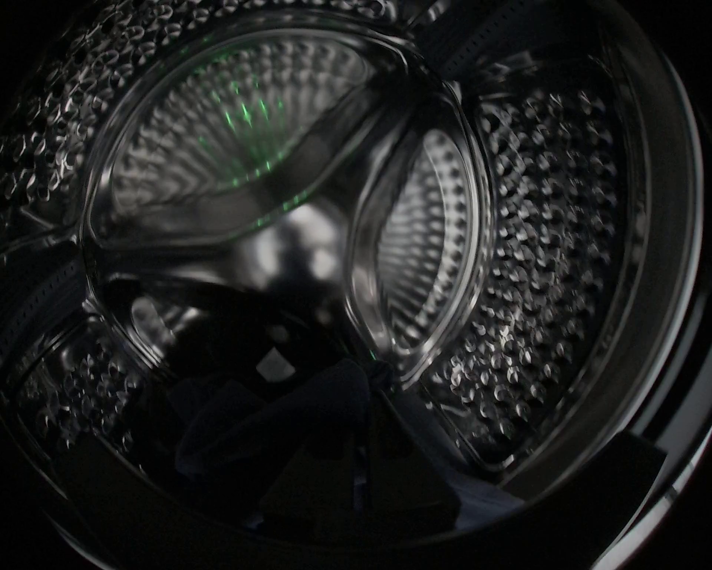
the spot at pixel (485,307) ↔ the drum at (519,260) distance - 7.7 cm
